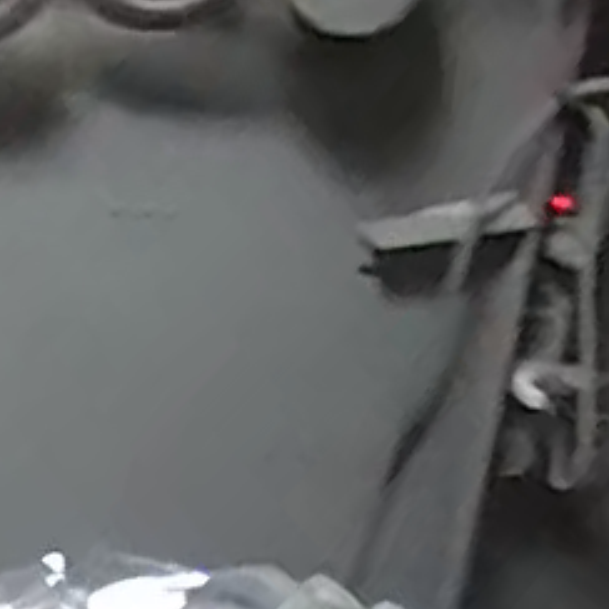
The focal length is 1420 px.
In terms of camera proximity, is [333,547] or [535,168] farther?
[333,547]

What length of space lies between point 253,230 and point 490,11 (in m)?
0.187

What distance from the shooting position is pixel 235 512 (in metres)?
0.947

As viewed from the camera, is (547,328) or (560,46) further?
(547,328)

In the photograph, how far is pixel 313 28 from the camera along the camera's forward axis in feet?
2.402

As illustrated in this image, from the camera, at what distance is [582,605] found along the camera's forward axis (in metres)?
1.216

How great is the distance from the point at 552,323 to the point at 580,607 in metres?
0.388

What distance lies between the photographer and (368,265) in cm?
89.0

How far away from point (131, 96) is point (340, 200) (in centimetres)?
14.9

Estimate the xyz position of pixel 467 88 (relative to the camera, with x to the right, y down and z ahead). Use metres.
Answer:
(0.094, -0.124, 0.823)

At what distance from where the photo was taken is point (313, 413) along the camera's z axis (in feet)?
3.055

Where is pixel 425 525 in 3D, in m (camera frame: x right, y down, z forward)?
(0.085, 0.155, 0.996)

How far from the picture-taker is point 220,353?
2.943 feet

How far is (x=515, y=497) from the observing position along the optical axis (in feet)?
3.845

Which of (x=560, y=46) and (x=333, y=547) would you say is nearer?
(x=560, y=46)

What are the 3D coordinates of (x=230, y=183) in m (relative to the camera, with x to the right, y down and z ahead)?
(-0.043, -0.071, 0.830)

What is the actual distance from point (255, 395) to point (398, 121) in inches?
8.11

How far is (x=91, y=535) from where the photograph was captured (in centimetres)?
93.4

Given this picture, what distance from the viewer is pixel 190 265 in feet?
2.827

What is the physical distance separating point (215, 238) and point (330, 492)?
209 mm

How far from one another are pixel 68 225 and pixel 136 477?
19.0 centimetres
